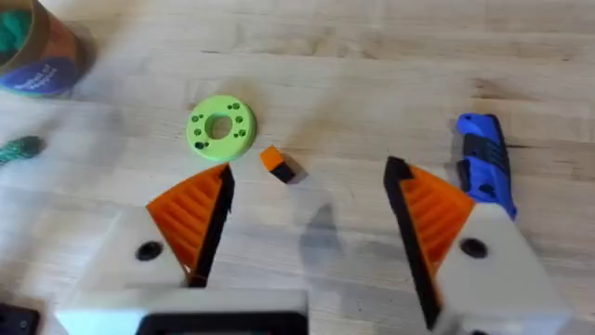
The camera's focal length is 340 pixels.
Question: Work out how far the spot at (334, 154) is from the spot at (112, 72). Report lengths in centimeters. Leave out the unit.
Answer: 35.6

Question: Which object, the spot at (350, 173) or the spot at (149, 101), has more distance to the camera?
Answer: spot at (149, 101)

Question: Looking at this photo, what's the depth of the spot at (390, 30), in centimeters? Leave out the unit.
Answer: 45.9

Question: More than 80 cm between the camera and the spot at (334, 154)?
Answer: No.

